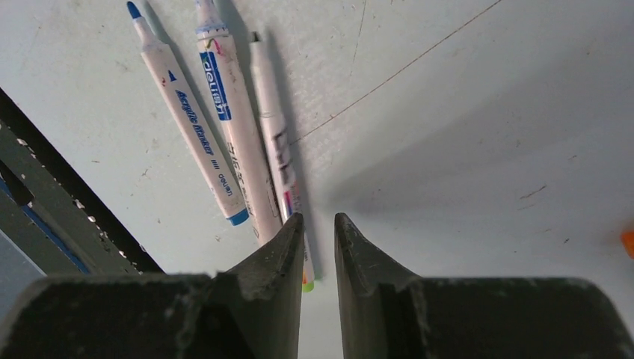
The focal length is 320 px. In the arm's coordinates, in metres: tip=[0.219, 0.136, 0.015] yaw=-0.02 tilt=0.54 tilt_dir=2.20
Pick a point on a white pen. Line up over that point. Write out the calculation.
White pen: at (217, 45)
Going straight down, the gripper lands at: (325, 207)
Offset right in the image ≈ -0.037 m
Offset up in the image ≈ 0.074 m
Image right, in the arm's axes = (cos(yaw), sin(yaw)) = (cos(-0.02), sin(-0.02)) = (1.000, -0.020)
Image up, in the arm's axes = (-sin(yaw), cos(yaw)) = (0.020, 1.000)
Move = offset right * image right + offset up * image up = -0.037 * (1.000, -0.020) + 0.074 * (0.020, 1.000) = (-0.036, 0.075) m
New position = tip + move = (0.219, 0.136) + (-0.036, 0.075) = (0.183, 0.211) m
Length of the move = sqrt((-0.036)^2 + 0.075^2) = 0.083 m
Lined up before moving (within 0.02 m)? 0.083 >= 0.02, so no
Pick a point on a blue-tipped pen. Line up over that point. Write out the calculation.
Blue-tipped pen: at (135, 14)
Going straight down, the gripper lands at: (325, 207)
Offset right in the image ≈ -0.083 m
Offset up in the image ≈ 0.086 m
Image right, in the arm's axes = (cos(yaw), sin(yaw)) = (cos(-0.02), sin(-0.02)) = (1.000, -0.020)
Image up, in the arm's axes = (-sin(yaw), cos(yaw)) = (0.020, 1.000)
Move = offset right * image right + offset up * image up = -0.083 * (1.000, -0.020) + 0.086 * (0.020, 1.000) = (-0.081, 0.088) m
New position = tip + move = (0.219, 0.136) + (-0.081, 0.088) = (0.138, 0.224) m
Length of the move = sqrt((-0.081)^2 + 0.088^2) = 0.120 m
Lined up before moving (within 0.02 m)? 0.120 >= 0.02, so no
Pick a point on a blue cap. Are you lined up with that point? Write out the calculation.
Blue cap: at (236, 220)
Going straight down, the gripper lands at: (325, 207)
Offset right in the image ≈ -0.045 m
Offset up in the image ≈ -0.011 m
Image right, in the arm's axes = (cos(yaw), sin(yaw)) = (cos(-0.02), sin(-0.02)) = (1.000, -0.020)
Image up, in the arm's axes = (-sin(yaw), cos(yaw)) = (0.020, 1.000)
Move = offset right * image right + offset up * image up = -0.045 * (1.000, -0.020) + (-0.011) * (0.020, 1.000) = (-0.045, -0.010) m
New position = tip + move = (0.219, 0.136) + (-0.045, -0.010) = (0.174, 0.126) m
Length of the move = sqrt((-0.045)^2 + (-0.010)^2) = 0.046 m
Lined up (within 0.02 m)? 0.046 >= 0.02, so no
